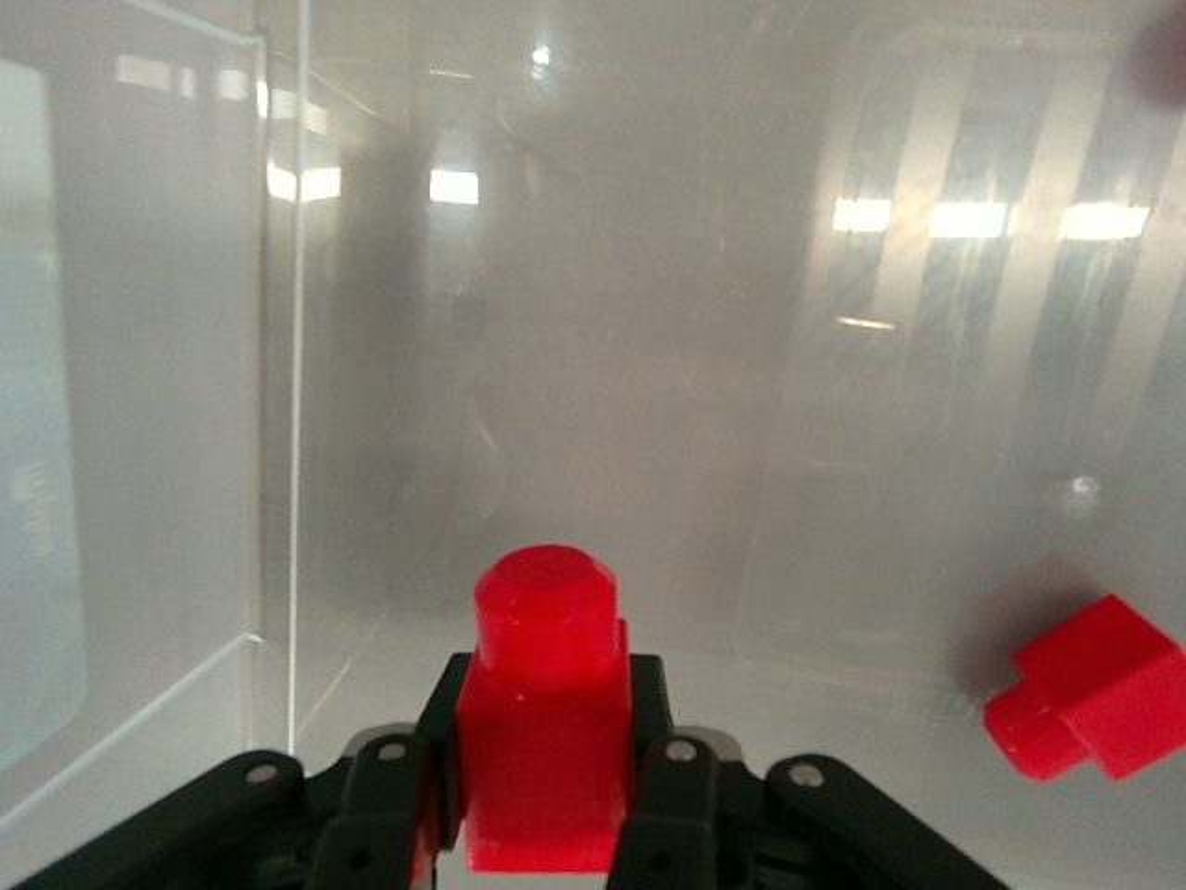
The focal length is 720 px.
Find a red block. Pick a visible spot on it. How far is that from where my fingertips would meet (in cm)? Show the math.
Where the fingertips would meet: at (553, 724), depth ≈ 16.4 cm
Red block: at (545, 718), depth ≈ 12.6 cm
Ahead = object depth − fingertip depth = 12.6 − 16.4 = -3.8 cm
Right of the fingertips ≈ 0.1 cm
Down from the fingertips ≈ -1.5 cm
Total distance = √(ahead² + right² + down²) = √((-3.8)² + 0.1² + (-1.5)²) = 4.1 cm
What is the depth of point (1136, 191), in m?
0.193
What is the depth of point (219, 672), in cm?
24.3
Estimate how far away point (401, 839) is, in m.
0.090
